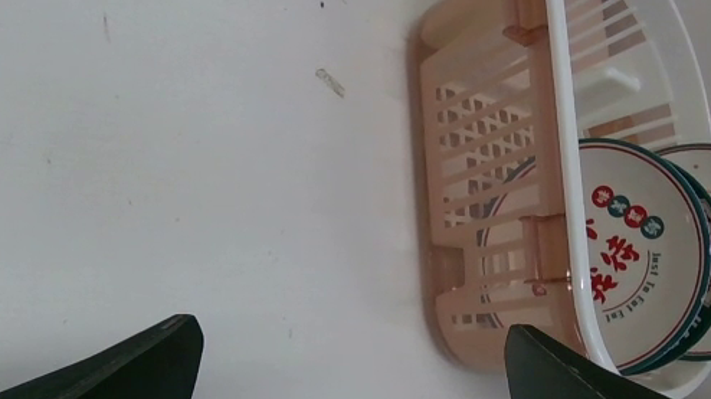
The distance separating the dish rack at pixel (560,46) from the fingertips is 32 cm.
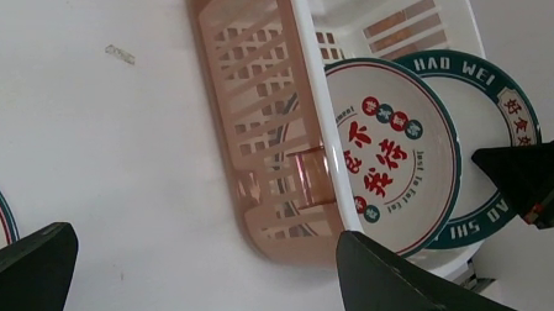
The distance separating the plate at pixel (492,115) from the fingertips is 41 cm.
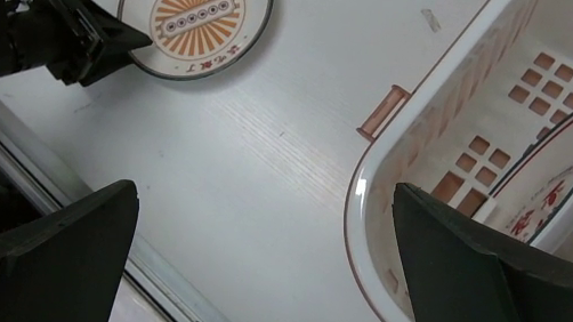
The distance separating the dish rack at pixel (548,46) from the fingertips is 42 cm.
